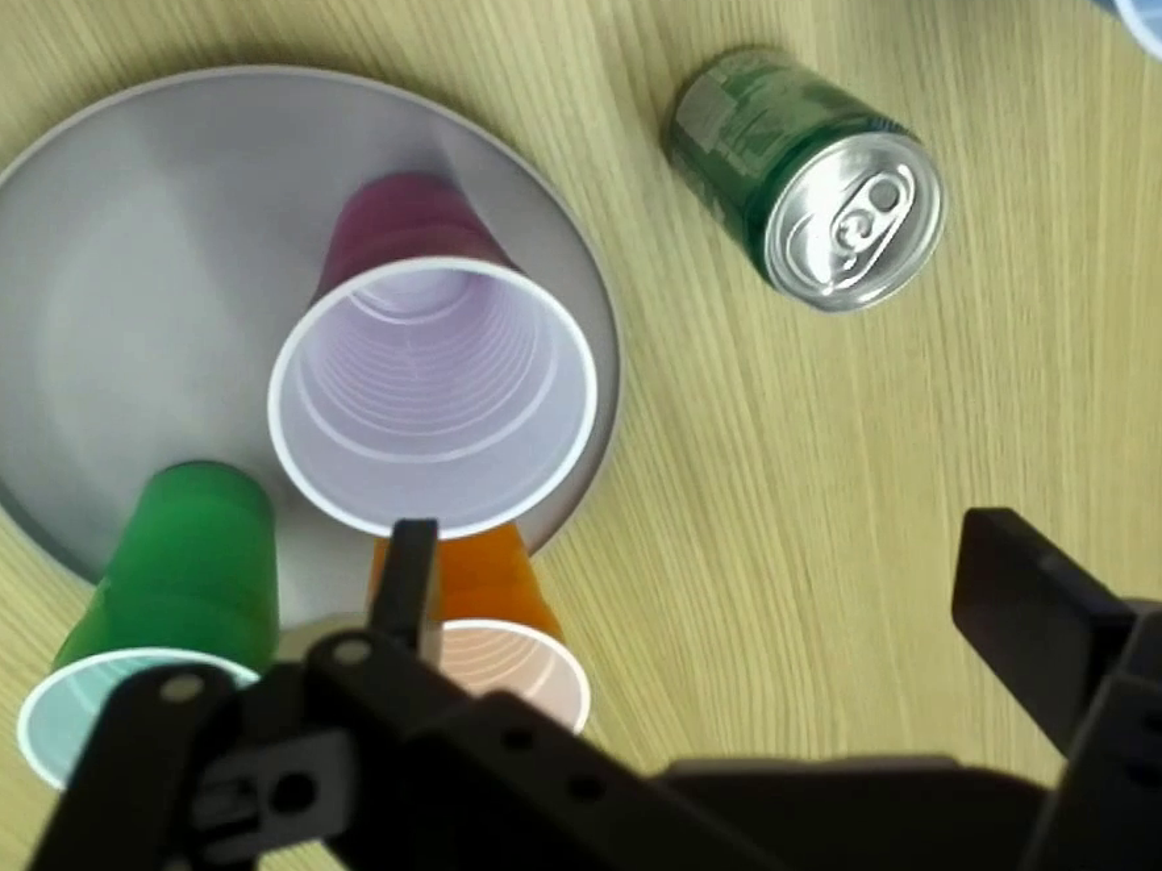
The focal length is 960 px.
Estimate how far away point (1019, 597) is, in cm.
14.3
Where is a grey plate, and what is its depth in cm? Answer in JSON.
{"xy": [145, 238], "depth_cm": 35.4}
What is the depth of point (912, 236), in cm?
27.8
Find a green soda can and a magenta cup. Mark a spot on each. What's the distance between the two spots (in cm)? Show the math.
Green soda can: at (811, 175), depth ~ 26.3 cm
Magenta cup: at (432, 405), depth ~ 33.0 cm
Gap across the image ~ 12.4 cm
Depth gap = 33.0 - 26.3 = 6.7 cm
Distance = sqrt(gap across the image**2 + depth gap**2) = sqrt(12.4**2 + 6.7**2) = 14.1 cm
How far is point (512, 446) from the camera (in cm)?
30.8
